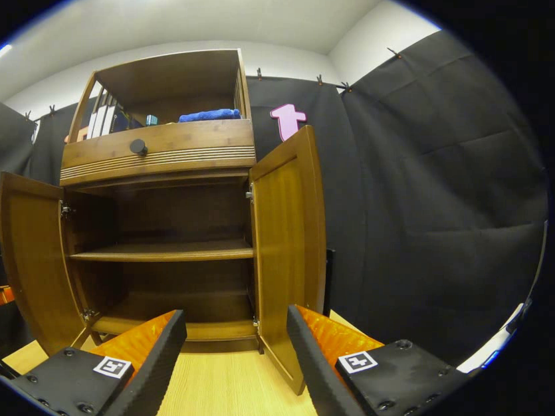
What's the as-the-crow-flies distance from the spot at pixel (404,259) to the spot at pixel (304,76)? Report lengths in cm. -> about 161 cm
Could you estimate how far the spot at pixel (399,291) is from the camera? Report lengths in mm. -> about 779 mm
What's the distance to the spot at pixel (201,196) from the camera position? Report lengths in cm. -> about 74 cm
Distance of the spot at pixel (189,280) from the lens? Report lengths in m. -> about 0.74 m
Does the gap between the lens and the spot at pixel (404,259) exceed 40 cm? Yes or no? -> yes
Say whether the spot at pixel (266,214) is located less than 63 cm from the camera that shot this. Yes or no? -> yes
